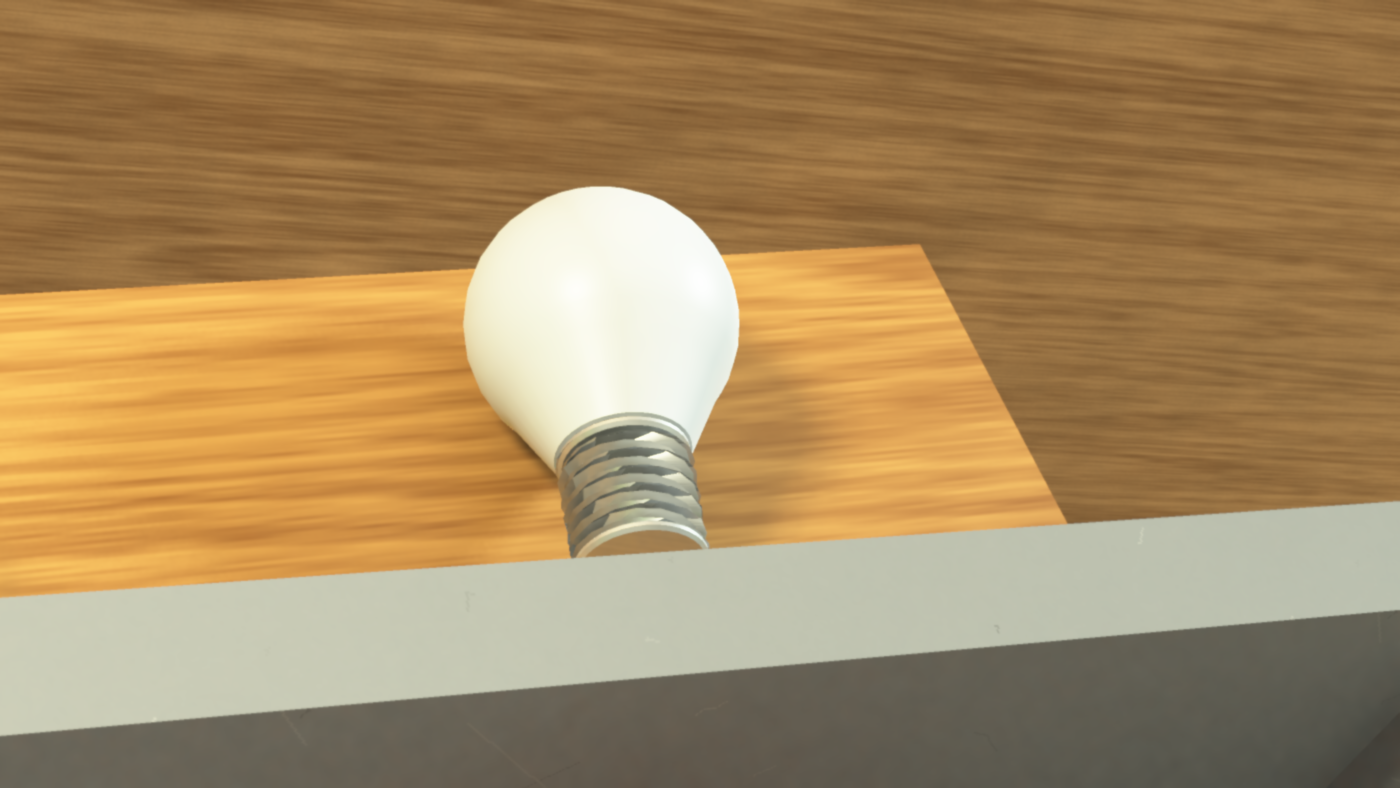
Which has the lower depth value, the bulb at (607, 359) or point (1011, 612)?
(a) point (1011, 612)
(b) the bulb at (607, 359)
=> a
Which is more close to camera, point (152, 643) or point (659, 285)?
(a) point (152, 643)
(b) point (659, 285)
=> a
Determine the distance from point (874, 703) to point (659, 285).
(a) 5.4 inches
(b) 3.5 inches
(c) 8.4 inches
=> b
